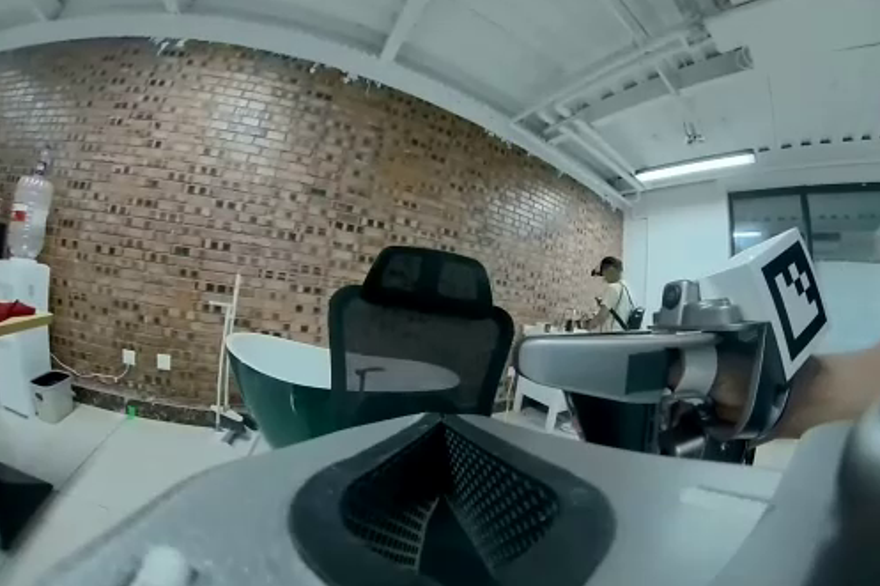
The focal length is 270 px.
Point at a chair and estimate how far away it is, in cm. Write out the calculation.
Position in the image: (418, 337)
Opposite edges: (330, 339), (512, 334)
Size in pixels = √((512 - 330)² + (339 - 334)²) = 182 px
Physical size ≈ 50.5 cm
Distance from the camera = focal length · physical size / size in pixels = 270 · 50.5 / 182 = 74.9 cm
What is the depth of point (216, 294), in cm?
127.1
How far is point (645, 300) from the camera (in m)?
2.824
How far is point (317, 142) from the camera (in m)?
1.469
